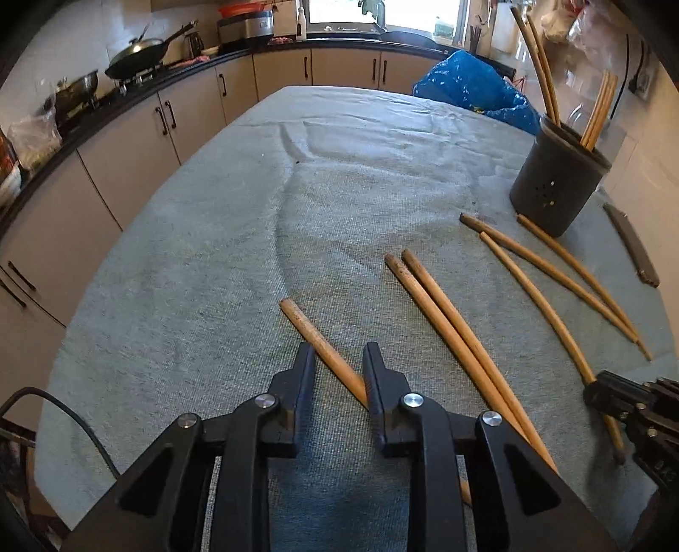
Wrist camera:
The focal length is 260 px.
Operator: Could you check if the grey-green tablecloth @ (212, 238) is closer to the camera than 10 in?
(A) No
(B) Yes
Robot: B
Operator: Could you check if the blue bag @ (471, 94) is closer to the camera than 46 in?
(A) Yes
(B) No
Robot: A
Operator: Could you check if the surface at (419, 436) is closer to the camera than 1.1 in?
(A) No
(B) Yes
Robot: A
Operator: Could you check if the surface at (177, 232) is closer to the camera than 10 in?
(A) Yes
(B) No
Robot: A
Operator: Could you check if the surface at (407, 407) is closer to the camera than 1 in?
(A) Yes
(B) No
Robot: B
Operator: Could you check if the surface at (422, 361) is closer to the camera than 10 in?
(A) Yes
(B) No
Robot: A
